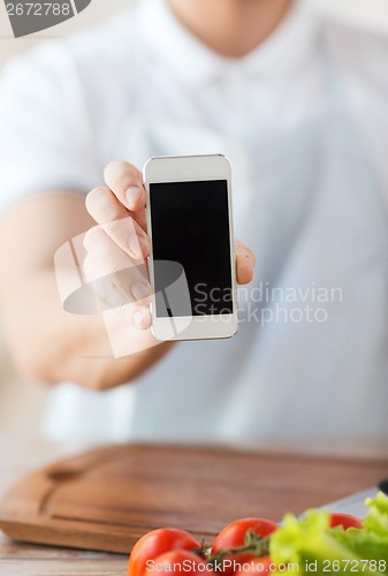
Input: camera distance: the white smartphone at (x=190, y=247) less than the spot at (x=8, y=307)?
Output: Yes
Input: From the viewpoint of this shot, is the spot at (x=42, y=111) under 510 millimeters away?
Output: No
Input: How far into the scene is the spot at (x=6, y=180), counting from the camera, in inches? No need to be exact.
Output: Its depth is about 46 inches.
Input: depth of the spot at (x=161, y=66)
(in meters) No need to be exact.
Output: Depth: 1.24 meters.
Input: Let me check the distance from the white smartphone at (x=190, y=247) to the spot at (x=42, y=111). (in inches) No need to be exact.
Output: I get 12 inches.
